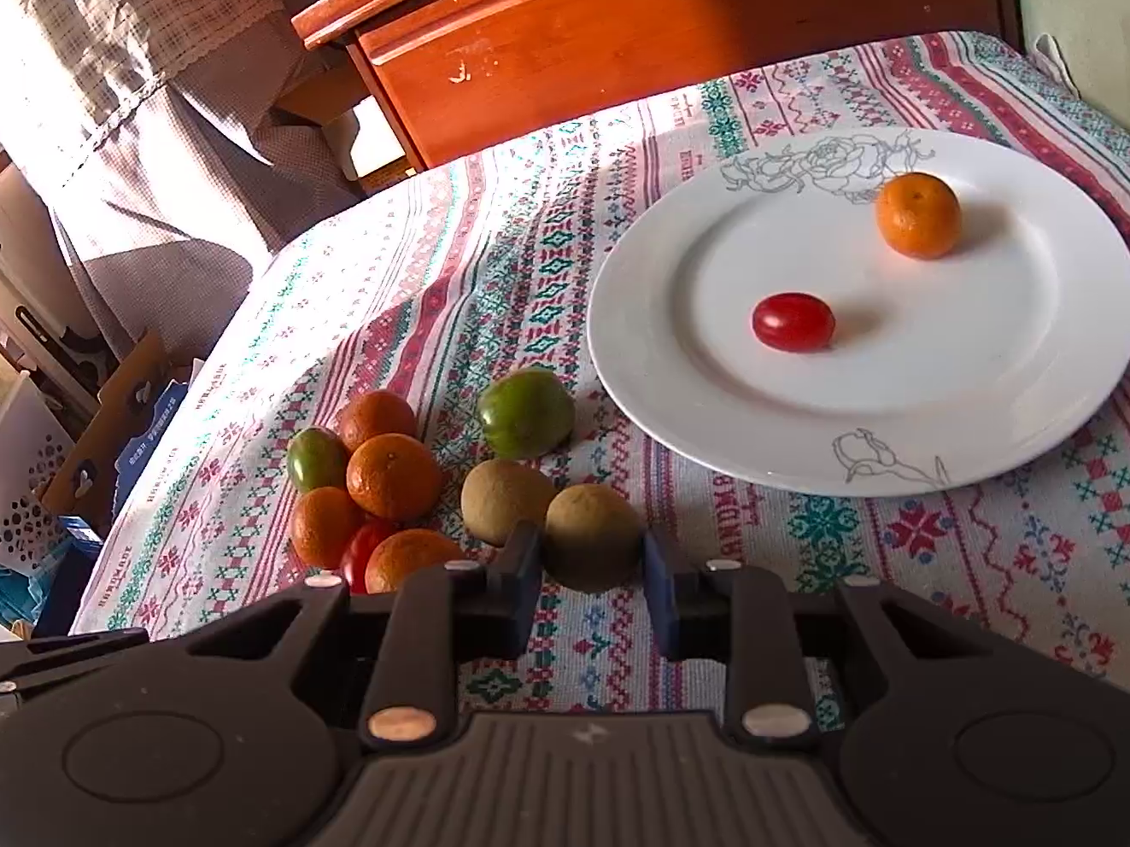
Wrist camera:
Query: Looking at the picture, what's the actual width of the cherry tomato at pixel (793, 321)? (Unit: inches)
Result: 0.8 inches
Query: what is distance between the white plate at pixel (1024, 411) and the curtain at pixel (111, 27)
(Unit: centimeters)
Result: 71.5 centimeters
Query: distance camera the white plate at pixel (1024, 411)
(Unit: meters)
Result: 0.141 meters
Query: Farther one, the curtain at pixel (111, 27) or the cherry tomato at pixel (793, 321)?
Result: The curtain
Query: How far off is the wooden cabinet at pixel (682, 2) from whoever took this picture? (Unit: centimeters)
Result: 33.8 centimeters
